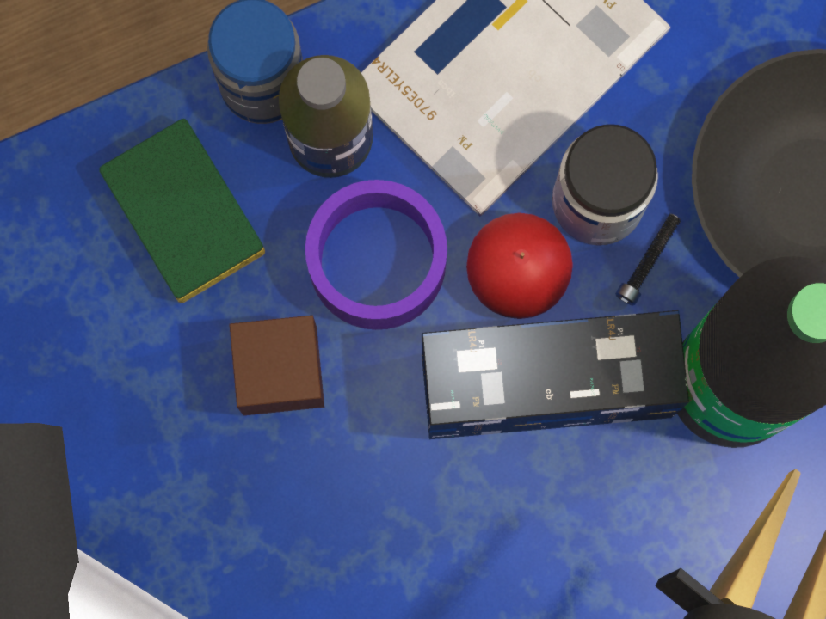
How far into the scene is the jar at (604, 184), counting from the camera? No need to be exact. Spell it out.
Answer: One hundred thirty-five centimetres.
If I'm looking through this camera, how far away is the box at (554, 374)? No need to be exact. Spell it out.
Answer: One hundred thirty-four centimetres.
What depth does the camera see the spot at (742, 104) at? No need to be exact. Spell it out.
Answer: One hundred forty-three centimetres.
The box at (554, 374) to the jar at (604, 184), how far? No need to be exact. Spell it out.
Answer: Thirteen centimetres.
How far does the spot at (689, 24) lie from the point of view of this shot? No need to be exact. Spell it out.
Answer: One hundred forty-seven centimetres.
